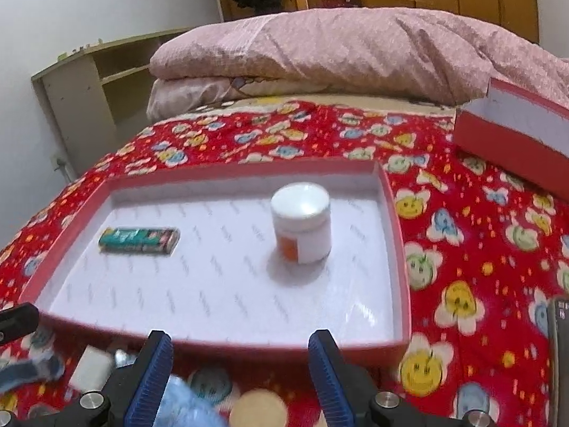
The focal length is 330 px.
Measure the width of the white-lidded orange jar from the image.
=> about 0.038 metres
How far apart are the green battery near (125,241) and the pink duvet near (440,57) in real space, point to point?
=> about 0.694 metres
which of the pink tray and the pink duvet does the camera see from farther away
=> the pink duvet
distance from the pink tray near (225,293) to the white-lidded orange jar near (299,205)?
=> about 0.079 metres
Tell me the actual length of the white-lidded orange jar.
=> about 0.057 metres
